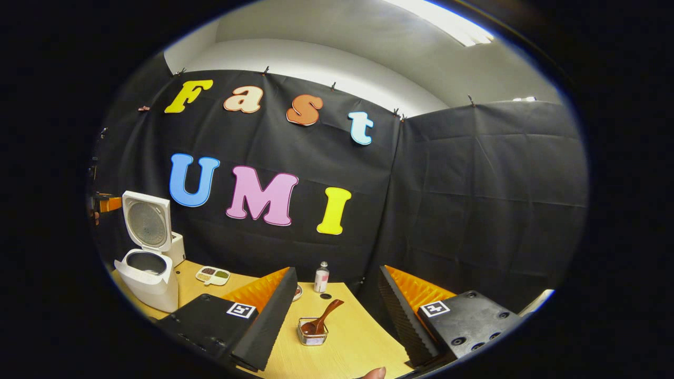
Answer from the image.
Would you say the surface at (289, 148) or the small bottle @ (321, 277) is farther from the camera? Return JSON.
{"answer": "surface at (289, 148)"}
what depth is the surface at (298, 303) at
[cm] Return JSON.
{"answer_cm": 54.2}
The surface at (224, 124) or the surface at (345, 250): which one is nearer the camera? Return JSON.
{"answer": "surface at (224, 124)"}
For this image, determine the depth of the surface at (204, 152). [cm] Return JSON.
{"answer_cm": 67.9}
